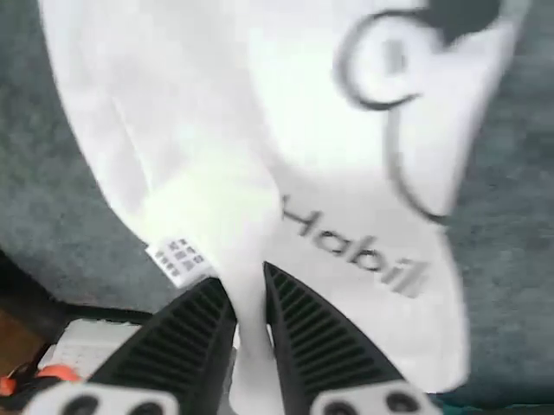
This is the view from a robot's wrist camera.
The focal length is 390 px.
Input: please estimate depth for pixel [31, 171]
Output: 17.6 centimetres.
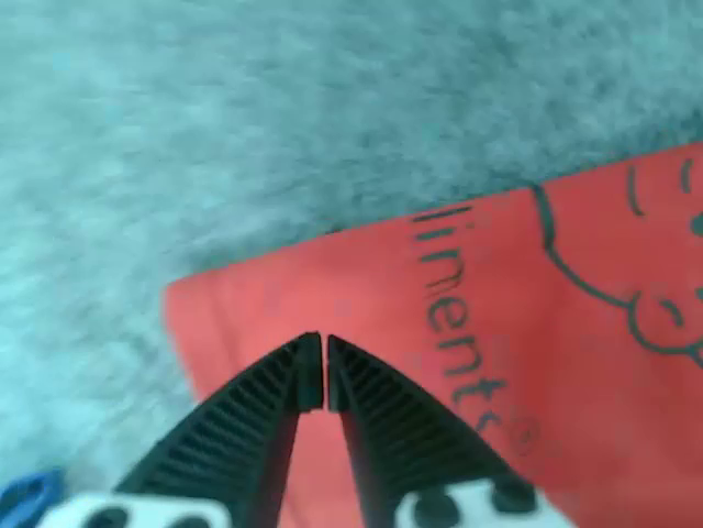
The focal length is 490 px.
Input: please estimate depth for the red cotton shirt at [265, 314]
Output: 15.8 centimetres.
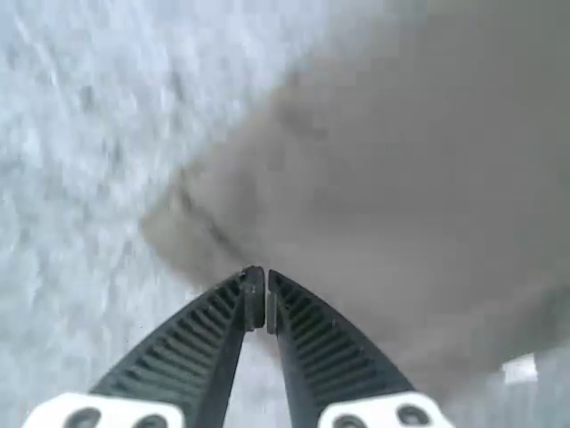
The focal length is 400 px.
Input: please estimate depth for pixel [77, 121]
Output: 15.5 centimetres.
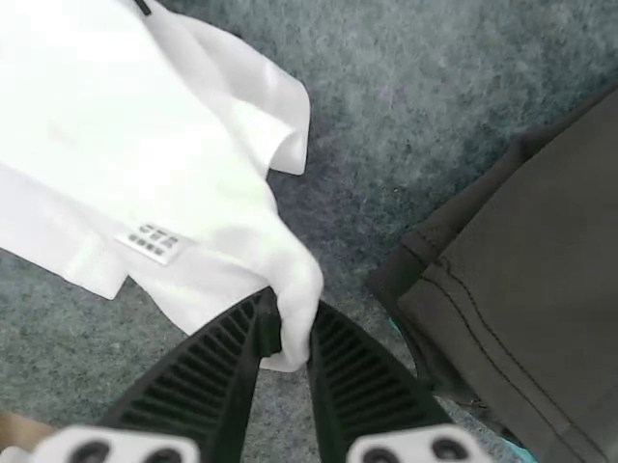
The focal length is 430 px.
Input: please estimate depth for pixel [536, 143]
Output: 15.3 centimetres.
